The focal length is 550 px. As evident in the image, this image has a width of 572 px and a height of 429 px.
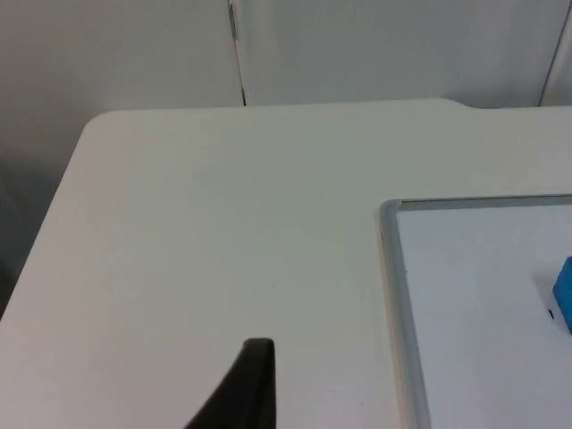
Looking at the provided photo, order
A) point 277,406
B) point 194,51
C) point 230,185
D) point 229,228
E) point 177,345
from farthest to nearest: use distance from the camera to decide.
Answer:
point 194,51 → point 230,185 → point 229,228 → point 177,345 → point 277,406

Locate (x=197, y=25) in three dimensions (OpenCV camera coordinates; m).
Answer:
(-0.111, -0.241, 0.669)

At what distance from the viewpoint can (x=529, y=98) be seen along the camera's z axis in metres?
0.758

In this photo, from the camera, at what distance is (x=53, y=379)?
47.5 centimetres

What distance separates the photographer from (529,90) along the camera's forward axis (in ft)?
2.457

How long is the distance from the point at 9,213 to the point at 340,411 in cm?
68.6

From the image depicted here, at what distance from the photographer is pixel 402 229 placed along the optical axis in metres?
0.576

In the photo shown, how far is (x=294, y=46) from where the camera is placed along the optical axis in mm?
699

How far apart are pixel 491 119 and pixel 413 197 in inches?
7.23

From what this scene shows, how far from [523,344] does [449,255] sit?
4.37 inches

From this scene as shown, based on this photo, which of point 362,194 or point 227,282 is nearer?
point 227,282

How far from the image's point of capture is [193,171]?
661 mm

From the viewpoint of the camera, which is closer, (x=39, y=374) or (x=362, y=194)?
(x=39, y=374)

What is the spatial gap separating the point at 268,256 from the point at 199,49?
0.988ft

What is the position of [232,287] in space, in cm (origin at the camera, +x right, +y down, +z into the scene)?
(-5.6, 6.2, 53.6)

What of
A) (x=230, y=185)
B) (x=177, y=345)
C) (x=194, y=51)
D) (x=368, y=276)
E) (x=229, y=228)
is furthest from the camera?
(x=194, y=51)

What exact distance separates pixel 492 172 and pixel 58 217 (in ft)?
1.615

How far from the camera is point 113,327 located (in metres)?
0.509

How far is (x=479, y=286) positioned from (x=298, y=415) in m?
0.210

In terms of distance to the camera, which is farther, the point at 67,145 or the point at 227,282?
the point at 67,145

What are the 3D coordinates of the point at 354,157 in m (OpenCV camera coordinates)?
(0.079, -0.081, 0.665)

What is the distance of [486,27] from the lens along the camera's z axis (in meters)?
0.684

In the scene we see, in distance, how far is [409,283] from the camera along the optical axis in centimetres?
52.6
